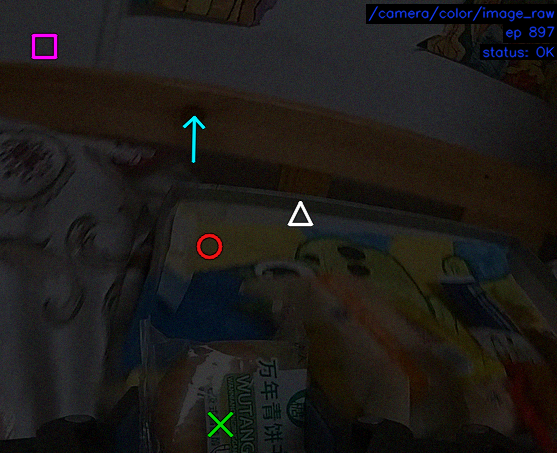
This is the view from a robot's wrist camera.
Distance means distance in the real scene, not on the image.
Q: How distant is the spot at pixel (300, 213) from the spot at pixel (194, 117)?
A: Close to 12.3 centimetres.
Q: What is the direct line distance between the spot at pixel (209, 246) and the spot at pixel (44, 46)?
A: roughly 25.6 centimetres
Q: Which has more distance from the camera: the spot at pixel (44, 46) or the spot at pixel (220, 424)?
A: The more distant is the spot at pixel (44, 46).
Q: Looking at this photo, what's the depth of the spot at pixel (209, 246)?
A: Estimated at 37.8 centimetres.
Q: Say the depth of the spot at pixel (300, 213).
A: Its depth is about 42.3 centimetres.
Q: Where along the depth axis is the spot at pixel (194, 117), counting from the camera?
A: About 38.7 centimetres.
